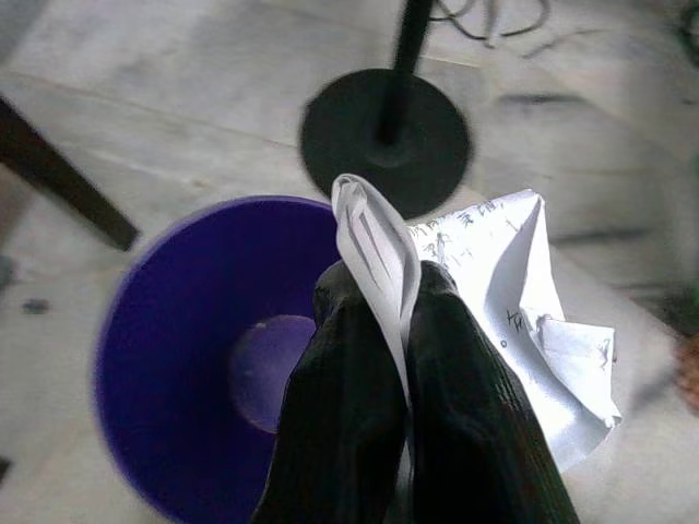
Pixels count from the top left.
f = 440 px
Question: Is the point at (441, 255) more distant from the camera than 20 cm?
Answer: no

Question: how far between the marble floor located at (165, 131) and the point at (99, 44)
(Unit: centimetres)
Answer: approximately 23.0 cm

Question: In three-dimensional space, how far apart are the point at (609, 66) and the point at (680, 45)? (Unit: centimetres)
Answer: approximately 16.8 cm

Question: Need the closer of the point at (609, 66) and the marble floor located at (165, 131) to the camera.
Answer: the marble floor located at (165, 131)

Question: What's the front-to-back distance from the point at (16, 480) to the point at (620, 178), relative to the camera? (Unit: centimetres)
Answer: approximately 26.4 cm

